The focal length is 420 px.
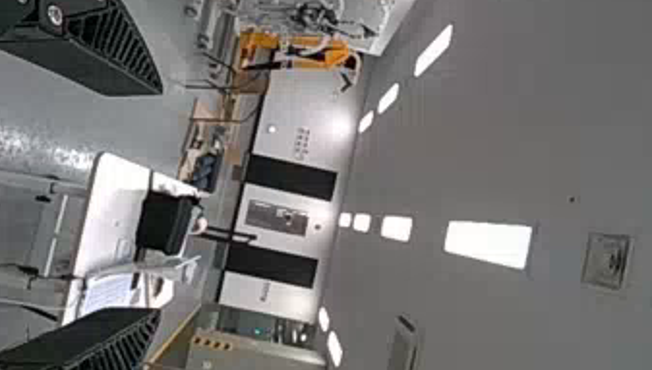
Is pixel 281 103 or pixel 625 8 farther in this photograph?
pixel 281 103

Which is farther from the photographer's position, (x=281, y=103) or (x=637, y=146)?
(x=281, y=103)

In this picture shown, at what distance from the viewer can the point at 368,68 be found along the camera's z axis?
9.192m

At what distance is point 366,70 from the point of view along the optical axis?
920.9cm

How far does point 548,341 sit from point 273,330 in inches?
287.70

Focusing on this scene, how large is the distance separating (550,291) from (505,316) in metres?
0.432

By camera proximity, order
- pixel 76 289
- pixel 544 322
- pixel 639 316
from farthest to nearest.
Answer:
pixel 544 322, pixel 639 316, pixel 76 289

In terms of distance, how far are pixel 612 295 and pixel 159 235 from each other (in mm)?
1960

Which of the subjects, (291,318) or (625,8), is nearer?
(625,8)

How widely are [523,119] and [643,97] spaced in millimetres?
1034

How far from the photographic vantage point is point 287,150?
869.8 cm

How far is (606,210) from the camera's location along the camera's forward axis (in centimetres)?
207.8

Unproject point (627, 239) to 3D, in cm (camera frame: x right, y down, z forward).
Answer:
(135.3, 24.5, 190.9)

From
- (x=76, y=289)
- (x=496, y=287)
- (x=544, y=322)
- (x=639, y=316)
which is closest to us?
(x=76, y=289)

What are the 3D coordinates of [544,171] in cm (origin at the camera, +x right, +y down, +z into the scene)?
(136.2, -8.3, 266.2)

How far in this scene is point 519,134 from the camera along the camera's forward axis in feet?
10.037

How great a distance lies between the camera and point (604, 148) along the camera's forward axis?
2196 mm

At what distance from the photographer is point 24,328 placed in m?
2.029

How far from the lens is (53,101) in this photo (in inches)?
78.76

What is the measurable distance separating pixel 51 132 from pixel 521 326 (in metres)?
2.789

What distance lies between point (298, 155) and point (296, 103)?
107.2 centimetres

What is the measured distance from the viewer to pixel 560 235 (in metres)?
2.352

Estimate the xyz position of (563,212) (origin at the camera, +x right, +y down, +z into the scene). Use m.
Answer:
(1.330, 0.153, 2.381)
